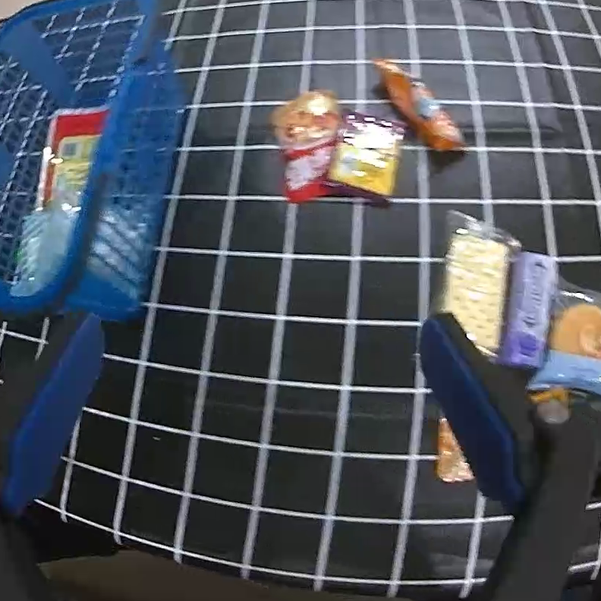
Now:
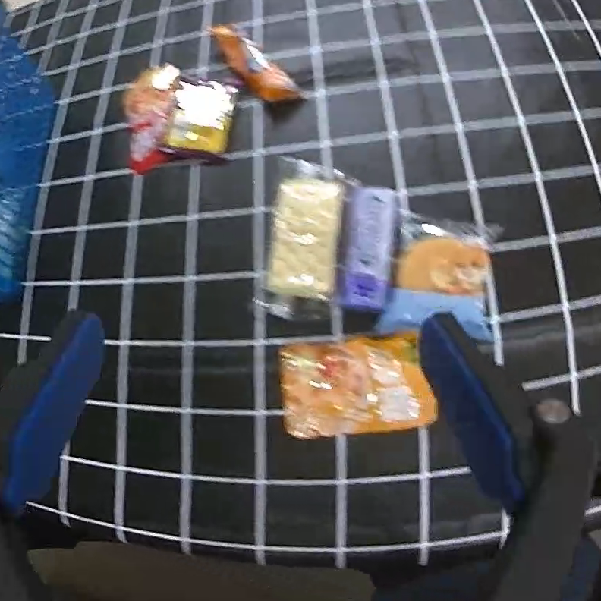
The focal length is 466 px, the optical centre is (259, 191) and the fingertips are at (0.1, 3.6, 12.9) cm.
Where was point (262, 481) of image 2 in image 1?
[406, 521]
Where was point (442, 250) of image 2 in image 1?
[590, 317]
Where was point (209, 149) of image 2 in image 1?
[376, 189]
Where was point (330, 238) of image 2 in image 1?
[497, 297]
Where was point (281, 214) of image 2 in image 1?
[454, 268]
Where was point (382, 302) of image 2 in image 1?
[539, 361]
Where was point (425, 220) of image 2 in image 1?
[575, 288]
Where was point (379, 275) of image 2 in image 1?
[538, 337]
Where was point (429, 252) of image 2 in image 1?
[579, 318]
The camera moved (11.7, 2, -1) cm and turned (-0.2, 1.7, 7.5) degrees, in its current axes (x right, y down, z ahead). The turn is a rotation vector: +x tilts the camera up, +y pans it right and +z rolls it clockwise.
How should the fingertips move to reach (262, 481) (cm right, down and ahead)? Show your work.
In image 1: (406, 521)
Lens distortion: too large to triangulate
Estimated depth ~ 25.6 cm
Right of the camera ~ 0.2 cm
Down from the camera ~ 18.5 cm
From the fingertips = (right, down, depth) - fingertips = (0.2, 18.5, 25.6) - (0.1, 3.6, 12.9) = (0.1, 14.9, 12.7) cm
Would the fingertips close on that exact spot? no
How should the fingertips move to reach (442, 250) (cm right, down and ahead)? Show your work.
In image 1: (590, 317)
Lens distortion: too large to triangulate
Estimated depth ~ 26.9 cm
Right of the camera ~ 11.2 cm
Down from the camera ~ 3.6 cm
From the fingertips = (right, down, depth) - fingertips = (11.2, 3.6, 26.9) - (0.1, 3.6, 12.9) = (11.1, 0.0, 14.0) cm
Would the fingertips close on that exact spot? no
